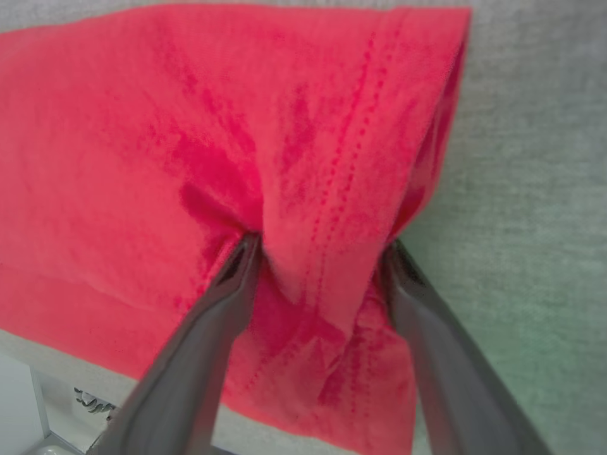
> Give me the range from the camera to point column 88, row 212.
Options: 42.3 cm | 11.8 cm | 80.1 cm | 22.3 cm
11.8 cm
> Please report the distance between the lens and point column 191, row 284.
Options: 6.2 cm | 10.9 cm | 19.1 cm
10.9 cm
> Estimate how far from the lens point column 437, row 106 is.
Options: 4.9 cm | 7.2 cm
7.2 cm
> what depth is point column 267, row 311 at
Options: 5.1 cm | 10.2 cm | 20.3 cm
10.2 cm
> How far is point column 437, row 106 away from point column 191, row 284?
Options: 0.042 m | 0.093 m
0.093 m
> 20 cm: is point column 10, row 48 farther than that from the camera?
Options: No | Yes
No
